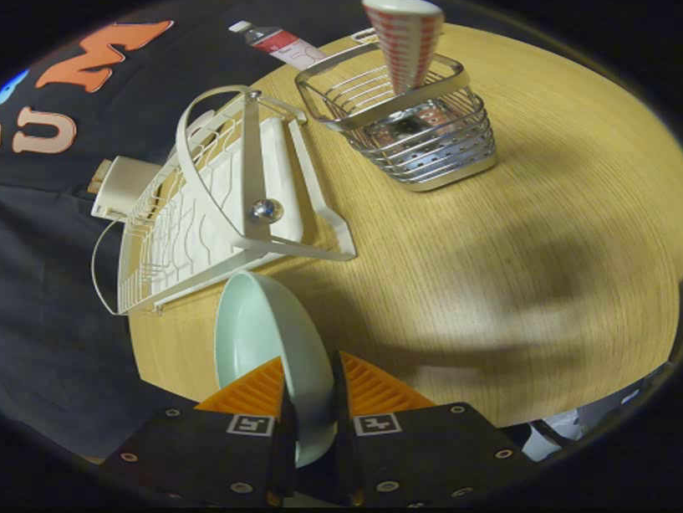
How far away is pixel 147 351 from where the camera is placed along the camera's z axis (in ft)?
1.507

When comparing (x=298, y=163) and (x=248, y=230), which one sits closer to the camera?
(x=248, y=230)

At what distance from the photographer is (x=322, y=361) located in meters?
0.116

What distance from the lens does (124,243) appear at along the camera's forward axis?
396 mm

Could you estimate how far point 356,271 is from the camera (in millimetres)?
211

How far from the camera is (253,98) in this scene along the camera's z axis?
22.9cm

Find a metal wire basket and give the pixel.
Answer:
(408,126)

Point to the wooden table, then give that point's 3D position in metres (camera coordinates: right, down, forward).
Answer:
[517,269], at (0.110, 0.008, 0.145)

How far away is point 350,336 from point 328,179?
15.6 centimetres

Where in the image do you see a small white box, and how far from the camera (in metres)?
(125, 187), 0.471 metres

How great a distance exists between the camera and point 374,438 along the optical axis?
0.063 metres

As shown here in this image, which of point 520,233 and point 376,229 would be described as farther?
point 376,229

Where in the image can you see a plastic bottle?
(279, 41)

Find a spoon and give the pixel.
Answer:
(406, 38)

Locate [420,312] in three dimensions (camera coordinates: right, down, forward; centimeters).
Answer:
(5.5, 4.3, 17.8)

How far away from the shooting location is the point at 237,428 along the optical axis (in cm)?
6.4

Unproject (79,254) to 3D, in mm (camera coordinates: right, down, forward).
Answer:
(-1003, -17, 695)

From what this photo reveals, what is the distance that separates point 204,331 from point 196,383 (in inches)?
4.11

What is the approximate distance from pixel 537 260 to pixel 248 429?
0.576 ft

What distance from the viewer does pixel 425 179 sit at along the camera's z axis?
0.169 meters

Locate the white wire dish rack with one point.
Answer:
(216,202)

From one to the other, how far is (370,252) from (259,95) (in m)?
0.221
